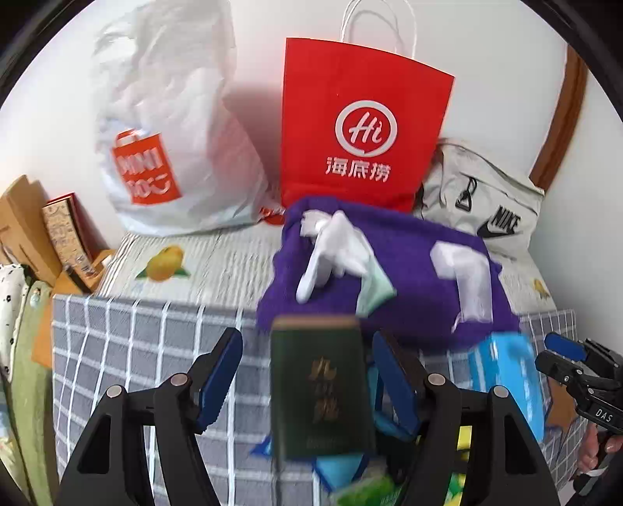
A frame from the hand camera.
The direct distance between the green cuff at (335, 249) and the white plastic bag at (175, 147) works out to 0.21 meters.
Looking through the camera, the purple towel at (405, 280) is about 0.31 meters away.
Looking through the camera, the grey checked blanket at (136, 342) is about 0.21 meters away.
The white plastic bag at (175, 147) appears at a camera distance of 0.20 meters.
From the look of it, the point at (338, 378) is 0.17 meters from the camera.
In the real scene, the grey checked blanket at (136, 342) and the red paper bag at (362, 128) are separated by 0.38 meters, point to point.
For the dark green box at (319, 385) versus the red paper bag at (362, 128), the deeper object is the red paper bag.
